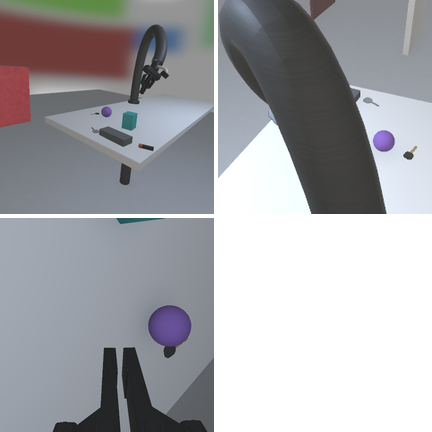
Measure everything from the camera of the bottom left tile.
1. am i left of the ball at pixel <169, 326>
yes
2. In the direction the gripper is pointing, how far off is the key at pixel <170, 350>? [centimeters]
19.2cm.
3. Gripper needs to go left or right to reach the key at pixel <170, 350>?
Right, as far as I can tell.
